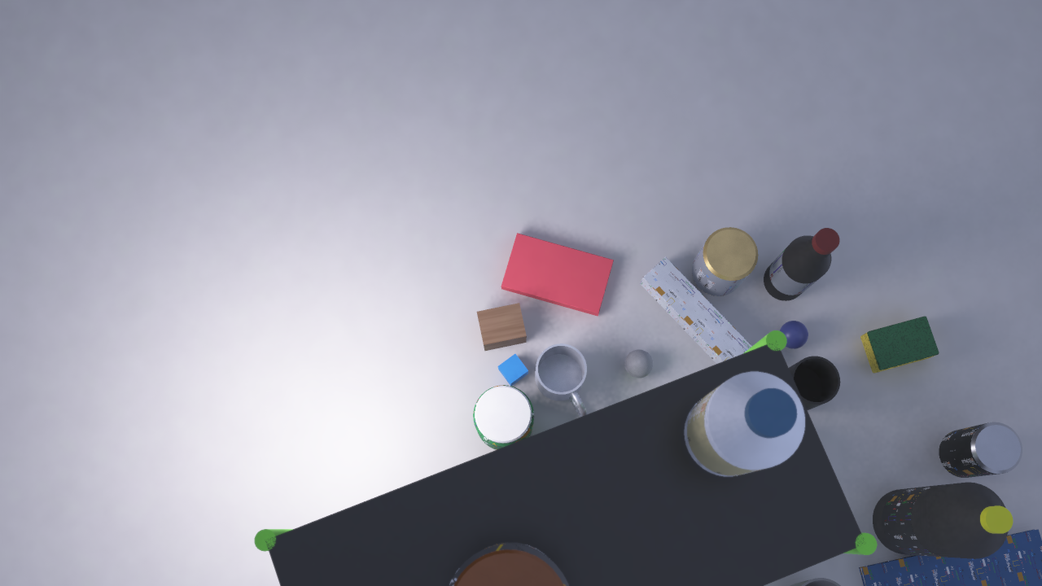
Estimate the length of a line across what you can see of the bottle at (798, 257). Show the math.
Real size ≈ 5.8 cm
Opposite edges: (788, 245), (817, 279)
Size in pixels = √((817 - 788)² + (279 - 245)²) = 45 px
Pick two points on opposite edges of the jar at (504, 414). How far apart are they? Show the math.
Real size ≈ 7.7 cm
Opposite edges: (475, 426), (531, 404)
Size in pixels = √((531 - 475)² + (426 - 404)²) = 60 px
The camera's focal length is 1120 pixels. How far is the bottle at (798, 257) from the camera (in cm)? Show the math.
Depth = focal length · real size / size in pixels = 1120 · 5.8 / 45 = 144.4 cm
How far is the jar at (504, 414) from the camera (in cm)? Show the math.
Depth = focal length · real size / size in pixels = 1120 · 7.7 / 60 = 143.7 cm
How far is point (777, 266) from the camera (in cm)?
152.0
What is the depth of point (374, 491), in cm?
154.3
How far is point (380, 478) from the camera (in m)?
1.546
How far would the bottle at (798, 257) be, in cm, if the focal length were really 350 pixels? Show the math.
Depth = focal length · real size / size in pixels = 350 · 5.8 / 45 = 45.1 cm
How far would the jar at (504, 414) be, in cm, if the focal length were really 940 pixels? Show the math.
Depth = focal length · real size / size in pixels = 940 · 7.7 / 60 = 120.6 cm
